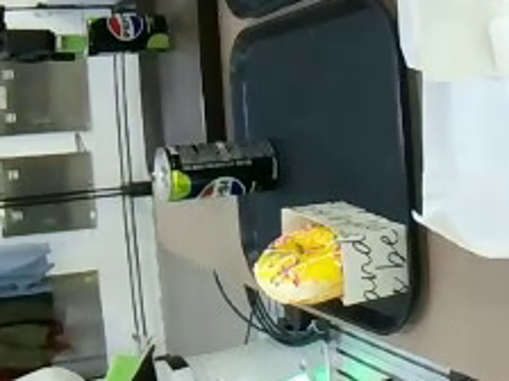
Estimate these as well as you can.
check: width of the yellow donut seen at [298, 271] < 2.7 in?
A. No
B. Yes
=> B
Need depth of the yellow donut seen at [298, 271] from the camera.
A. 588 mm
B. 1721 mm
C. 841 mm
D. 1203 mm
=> A
